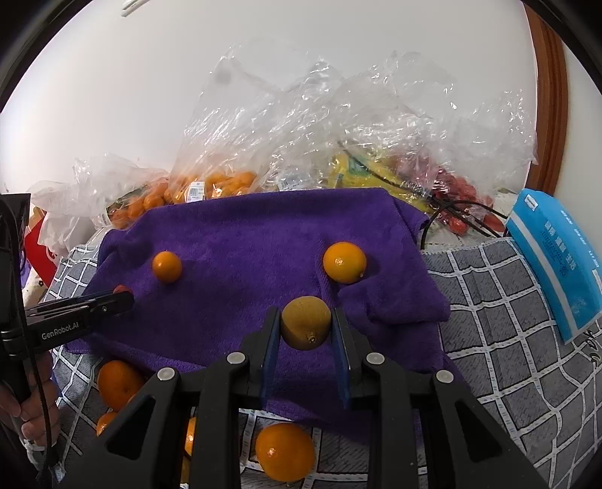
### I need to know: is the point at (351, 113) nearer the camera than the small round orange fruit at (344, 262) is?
nope

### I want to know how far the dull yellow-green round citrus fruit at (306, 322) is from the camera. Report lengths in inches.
4.2in

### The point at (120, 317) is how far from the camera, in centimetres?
17.9cm

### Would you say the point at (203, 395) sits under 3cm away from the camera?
nope

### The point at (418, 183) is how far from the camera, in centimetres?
23.5cm

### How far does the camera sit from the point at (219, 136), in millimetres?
301mm

